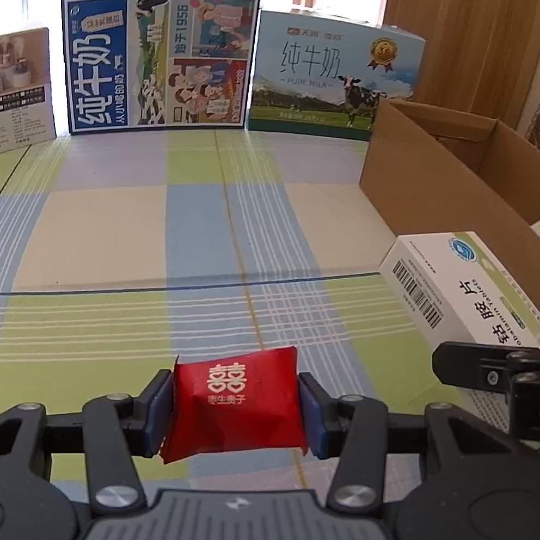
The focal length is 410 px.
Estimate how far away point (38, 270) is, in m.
0.35
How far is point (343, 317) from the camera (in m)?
0.34
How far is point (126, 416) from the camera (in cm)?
10.2
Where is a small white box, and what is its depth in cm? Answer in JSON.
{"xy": [457, 292], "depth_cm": 16.8}
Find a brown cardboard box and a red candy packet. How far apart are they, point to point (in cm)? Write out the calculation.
Brown cardboard box: pixel (511, 177), depth: about 45.9 cm
Red candy packet: pixel (237, 403), depth: about 13.2 cm
Difference across the image: about 42.5 cm
Depth difference = 45.9 - 13.2 = 32.7 cm
Distance = sqrt(difference across the image^2 + depth difference^2) = sqrt(42.5^2 + 32.7^2) = 53.6 cm
